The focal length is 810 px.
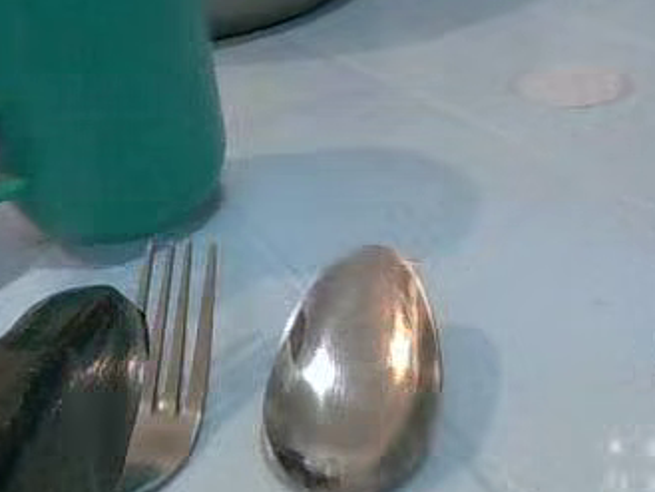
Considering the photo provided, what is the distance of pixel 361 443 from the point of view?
0.553 ft

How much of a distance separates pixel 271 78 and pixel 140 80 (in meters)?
0.159

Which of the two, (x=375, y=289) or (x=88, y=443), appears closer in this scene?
(x=88, y=443)

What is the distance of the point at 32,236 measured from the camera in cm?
28.6

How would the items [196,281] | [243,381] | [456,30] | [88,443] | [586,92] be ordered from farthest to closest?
[456,30]
[586,92]
[196,281]
[243,381]
[88,443]

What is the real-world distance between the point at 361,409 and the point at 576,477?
47 mm

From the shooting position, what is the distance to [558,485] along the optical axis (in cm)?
16.7

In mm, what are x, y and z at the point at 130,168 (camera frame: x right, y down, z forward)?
(-60, -24, 250)

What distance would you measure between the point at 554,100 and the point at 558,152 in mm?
47

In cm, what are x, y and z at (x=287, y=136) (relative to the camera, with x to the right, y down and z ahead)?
(-1.6, -4.4, 33.0)

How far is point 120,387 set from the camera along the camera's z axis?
9.3 centimetres

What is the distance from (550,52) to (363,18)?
0.121 meters

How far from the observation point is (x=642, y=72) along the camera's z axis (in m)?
0.342

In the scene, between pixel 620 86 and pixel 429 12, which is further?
pixel 429 12

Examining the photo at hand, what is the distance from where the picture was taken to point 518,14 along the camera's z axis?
0.426m

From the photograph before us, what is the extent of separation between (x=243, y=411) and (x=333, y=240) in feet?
0.258

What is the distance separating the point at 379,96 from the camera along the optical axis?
355 millimetres

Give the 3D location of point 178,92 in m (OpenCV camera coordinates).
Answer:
(-0.045, -0.046, 0.247)

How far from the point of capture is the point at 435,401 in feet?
0.577

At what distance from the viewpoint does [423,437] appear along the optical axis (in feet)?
0.566

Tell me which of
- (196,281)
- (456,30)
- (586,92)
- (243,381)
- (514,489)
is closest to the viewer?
(514,489)

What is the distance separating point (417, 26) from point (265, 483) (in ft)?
1.022

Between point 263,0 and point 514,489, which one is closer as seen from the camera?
point 514,489
